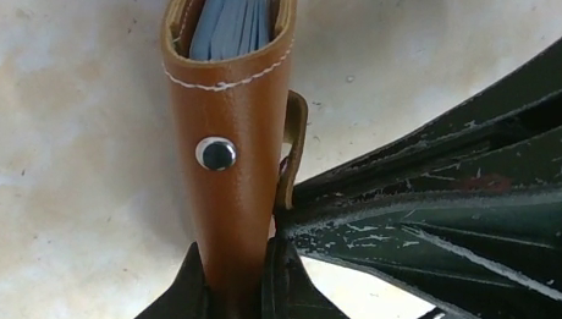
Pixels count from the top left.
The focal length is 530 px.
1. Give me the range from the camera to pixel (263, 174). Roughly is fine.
It's about 0.09 m away.
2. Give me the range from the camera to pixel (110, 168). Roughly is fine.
It's about 0.16 m away.
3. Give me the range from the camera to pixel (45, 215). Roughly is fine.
It's about 0.15 m away.
